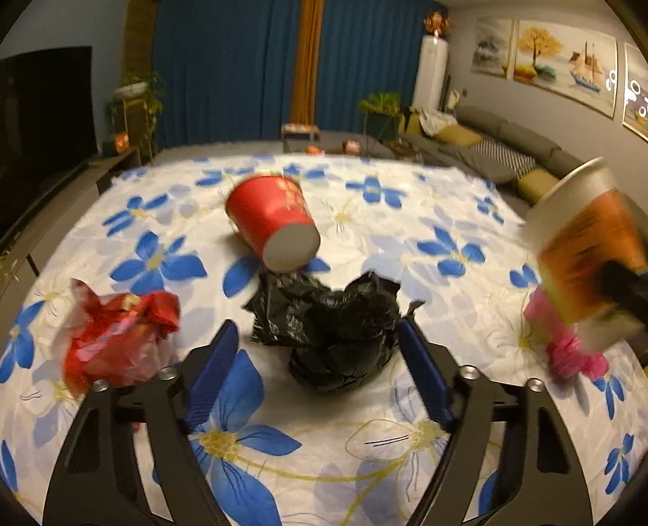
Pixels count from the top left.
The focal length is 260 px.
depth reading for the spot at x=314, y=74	237.2 centimetres
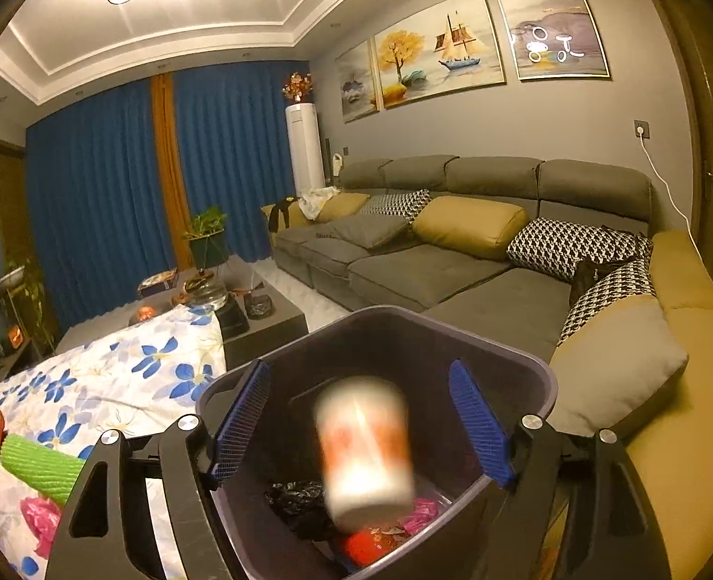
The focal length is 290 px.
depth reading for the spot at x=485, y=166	148.6 centimetres
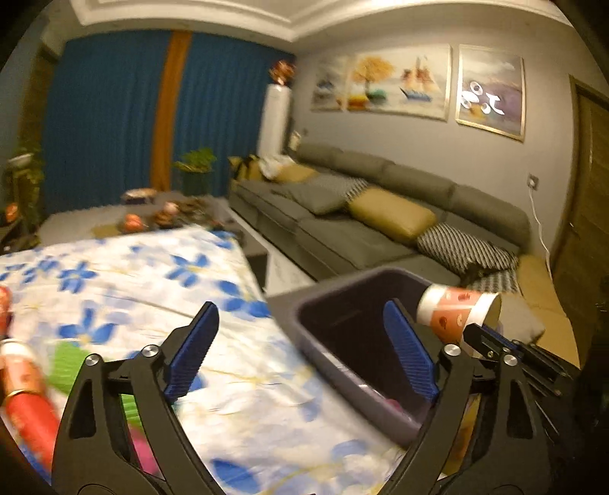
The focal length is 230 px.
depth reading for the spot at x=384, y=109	186.6 centimetres
